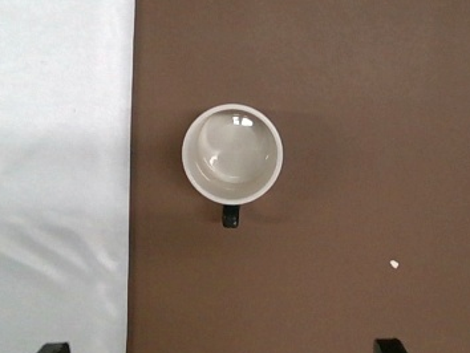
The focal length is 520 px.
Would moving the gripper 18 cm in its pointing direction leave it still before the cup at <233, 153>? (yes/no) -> yes
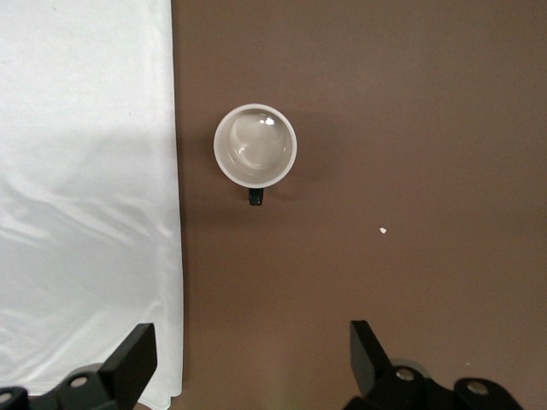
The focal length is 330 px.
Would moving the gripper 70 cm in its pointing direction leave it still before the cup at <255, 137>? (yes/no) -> no
